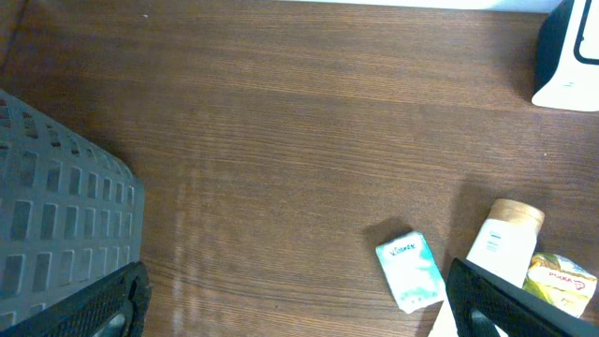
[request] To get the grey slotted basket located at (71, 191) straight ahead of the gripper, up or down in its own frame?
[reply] In the tool frame, pointing straight at the grey slotted basket located at (71, 191) requires the gripper to move down.
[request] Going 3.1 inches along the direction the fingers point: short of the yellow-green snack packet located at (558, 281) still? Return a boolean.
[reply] true
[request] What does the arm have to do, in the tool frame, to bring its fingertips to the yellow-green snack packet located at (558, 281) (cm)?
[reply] You'd move 26.6 centimetres right, 16.8 centimetres down and 15.8 centimetres forward.
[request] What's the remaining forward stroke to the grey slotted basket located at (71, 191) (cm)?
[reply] 15.3 centimetres in the pointing direction.
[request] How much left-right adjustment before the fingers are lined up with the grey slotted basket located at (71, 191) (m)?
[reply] It comes to 0.197 metres left.
